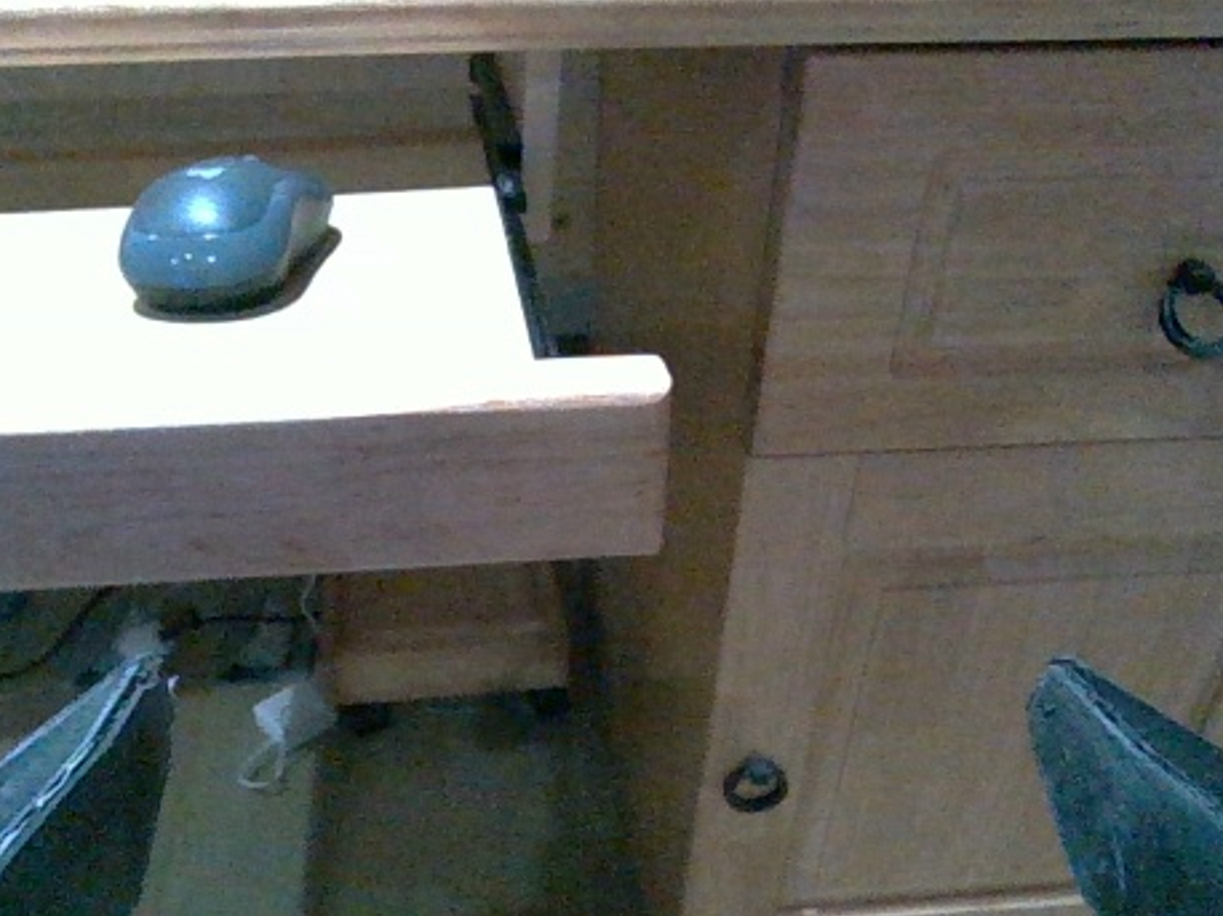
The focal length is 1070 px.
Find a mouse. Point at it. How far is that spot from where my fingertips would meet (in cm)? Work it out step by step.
Where the fingertips would meet: pixel (588, 700), depth ≈ 10.0 cm
Mouse: pixel (222, 228), depth ≈ 32.9 cm
Ahead = object depth − fingertip depth = 32.9 − 10.0 = 22.9 cm
Right of the fingertips ≈ -9.5 cm
Down from the fingertips ≈ -9.5 cm
Straight-line distance = √(ahead² + right² + down²) = √(22.9² + (-9.5)² + (-9.5)²) = 26.6 cm
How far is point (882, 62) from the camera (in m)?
0.43
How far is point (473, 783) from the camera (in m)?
0.97
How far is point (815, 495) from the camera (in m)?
0.55
